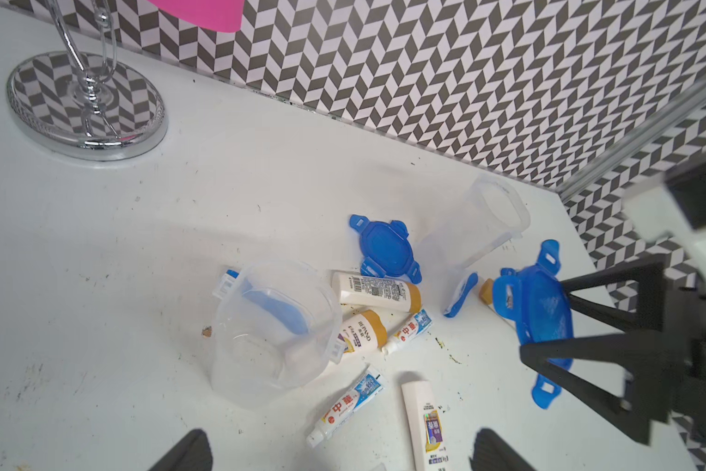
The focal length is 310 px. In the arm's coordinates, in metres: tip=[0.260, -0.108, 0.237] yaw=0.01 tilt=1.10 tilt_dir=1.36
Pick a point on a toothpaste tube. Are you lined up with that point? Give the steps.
Toothpaste tube: pixel (365, 389)
Going straight down, the gripper lands at: (226, 468)
Gap right in the image: about 0.134 m
Gap up in the image: about 0.069 m
Image right, in the arm's axes = (cos(yaw), sin(yaw)) = (cos(0.01), sin(0.01)) = (1.000, 0.010)
Image up, in the arm's axes = (-sin(yaw), cos(yaw)) = (-0.010, 1.000)
Move = gap right * image right + gap up * image up = 0.134 * (1.000, 0.010) + 0.069 * (-0.010, 1.000) = (0.133, 0.070) m
Target = tip + move = (0.260, -0.108) + (0.133, 0.070) = (0.393, -0.038) m
Distance to move = sqrt(0.133^2 + 0.070^2) = 0.150 m
Lined up (within 0.02 m)? 0.150 >= 0.02, so no
